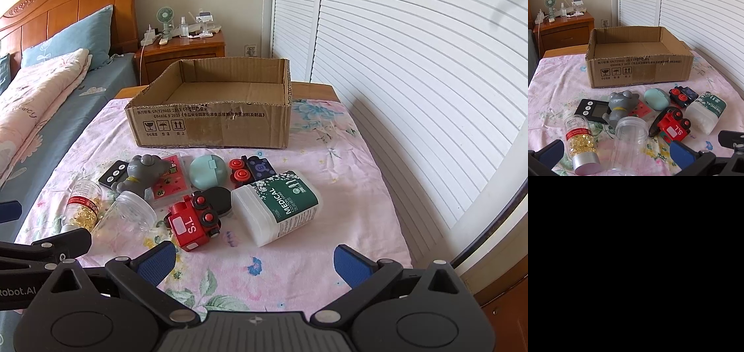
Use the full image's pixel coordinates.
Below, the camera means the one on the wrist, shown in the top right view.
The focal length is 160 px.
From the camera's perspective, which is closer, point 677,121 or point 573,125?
point 573,125

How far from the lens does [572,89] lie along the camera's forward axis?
1.212 feet

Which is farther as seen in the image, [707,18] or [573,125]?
[707,18]

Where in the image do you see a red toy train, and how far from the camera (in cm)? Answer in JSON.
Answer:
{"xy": [674, 126], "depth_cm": 25.7}

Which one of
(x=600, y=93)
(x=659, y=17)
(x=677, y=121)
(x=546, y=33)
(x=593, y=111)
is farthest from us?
(x=546, y=33)

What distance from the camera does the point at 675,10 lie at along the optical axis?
769mm

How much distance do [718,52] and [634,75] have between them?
0.429 m

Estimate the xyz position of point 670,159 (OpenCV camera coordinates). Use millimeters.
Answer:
(59, 115, 245)

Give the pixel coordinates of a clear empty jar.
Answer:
(630,146)

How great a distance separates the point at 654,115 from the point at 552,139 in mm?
204

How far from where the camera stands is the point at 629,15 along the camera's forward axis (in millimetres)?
1334

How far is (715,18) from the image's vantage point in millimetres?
560

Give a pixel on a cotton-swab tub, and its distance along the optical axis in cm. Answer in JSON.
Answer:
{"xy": [705, 112], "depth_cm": 27.5}

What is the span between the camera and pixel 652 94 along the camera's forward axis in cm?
33.9

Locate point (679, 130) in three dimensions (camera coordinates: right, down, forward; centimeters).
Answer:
(7.2, 6.8, 25.4)

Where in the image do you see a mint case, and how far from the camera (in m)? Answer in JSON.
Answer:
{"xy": [657, 98], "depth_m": 0.331}

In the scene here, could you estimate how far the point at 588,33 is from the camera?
120.5 cm

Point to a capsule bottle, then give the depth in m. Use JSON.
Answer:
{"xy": [581, 142], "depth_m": 0.217}

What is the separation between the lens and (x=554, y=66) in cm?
44.8

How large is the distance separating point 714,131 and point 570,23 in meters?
1.163

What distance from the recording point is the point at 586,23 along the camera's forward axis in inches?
44.86

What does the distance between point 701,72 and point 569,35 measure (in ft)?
3.404

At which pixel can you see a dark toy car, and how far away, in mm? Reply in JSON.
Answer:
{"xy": [683, 96], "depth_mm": 330}
